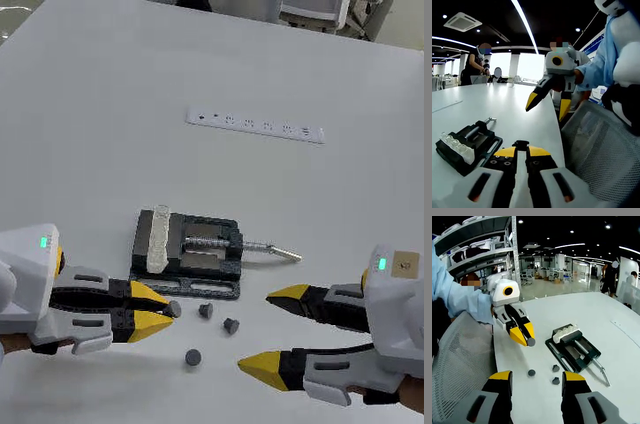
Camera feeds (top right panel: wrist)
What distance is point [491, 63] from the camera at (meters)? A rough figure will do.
5.0 meters

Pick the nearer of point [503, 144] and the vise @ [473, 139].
the vise @ [473, 139]

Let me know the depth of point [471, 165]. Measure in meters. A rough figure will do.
0.1 meters

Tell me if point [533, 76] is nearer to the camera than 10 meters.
yes

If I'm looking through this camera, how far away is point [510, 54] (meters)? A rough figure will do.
4.9 meters

